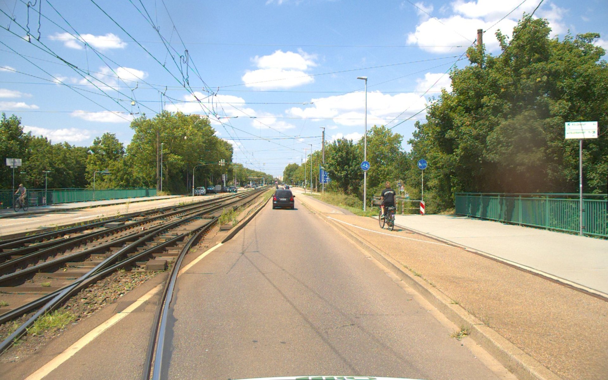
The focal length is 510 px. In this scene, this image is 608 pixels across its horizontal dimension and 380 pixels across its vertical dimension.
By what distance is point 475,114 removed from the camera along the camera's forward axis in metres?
26.1

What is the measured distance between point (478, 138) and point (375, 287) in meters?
20.4

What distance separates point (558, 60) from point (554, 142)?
169 inches

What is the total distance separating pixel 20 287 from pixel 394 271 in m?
6.41

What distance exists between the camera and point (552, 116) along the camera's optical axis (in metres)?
23.8

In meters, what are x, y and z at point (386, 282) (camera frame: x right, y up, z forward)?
(1.30, -1.52, 8.55)

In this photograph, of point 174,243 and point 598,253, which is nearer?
point 598,253

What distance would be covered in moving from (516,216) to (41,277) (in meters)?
18.7

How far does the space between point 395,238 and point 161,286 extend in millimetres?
9260

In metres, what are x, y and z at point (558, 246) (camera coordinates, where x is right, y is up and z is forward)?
(6.66, -1.52, 13.66)

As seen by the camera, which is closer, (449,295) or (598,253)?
(449,295)

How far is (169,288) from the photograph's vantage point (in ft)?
25.1

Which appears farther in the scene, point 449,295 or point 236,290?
point 236,290

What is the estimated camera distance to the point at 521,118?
850 inches

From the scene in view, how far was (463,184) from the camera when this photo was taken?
3308 centimetres

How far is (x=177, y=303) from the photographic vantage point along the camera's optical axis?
6.63 meters

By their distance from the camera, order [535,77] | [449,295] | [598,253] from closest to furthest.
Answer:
[449,295], [598,253], [535,77]

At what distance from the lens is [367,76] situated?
33.8 m

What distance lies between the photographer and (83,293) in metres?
7.43

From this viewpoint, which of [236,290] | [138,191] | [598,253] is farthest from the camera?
[138,191]

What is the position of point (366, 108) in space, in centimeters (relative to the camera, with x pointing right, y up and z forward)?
(380, 498, 3391)

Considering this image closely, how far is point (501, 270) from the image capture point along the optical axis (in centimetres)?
967

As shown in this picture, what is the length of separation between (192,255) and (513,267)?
22.1 feet
